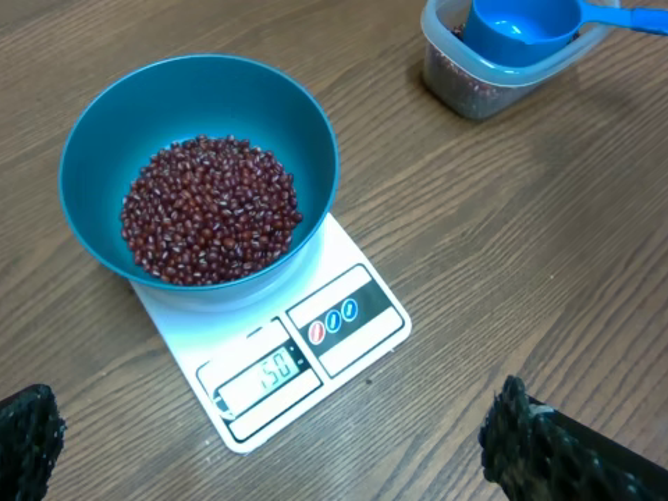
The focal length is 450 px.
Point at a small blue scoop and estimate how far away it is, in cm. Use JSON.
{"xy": [519, 42], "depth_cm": 35.0}
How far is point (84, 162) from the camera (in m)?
0.286
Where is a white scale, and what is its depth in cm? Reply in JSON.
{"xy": [272, 343], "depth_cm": 30.9}
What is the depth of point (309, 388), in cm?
30.2
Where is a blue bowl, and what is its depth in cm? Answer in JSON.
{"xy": [213, 95], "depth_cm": 32.5}
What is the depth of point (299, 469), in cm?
29.5
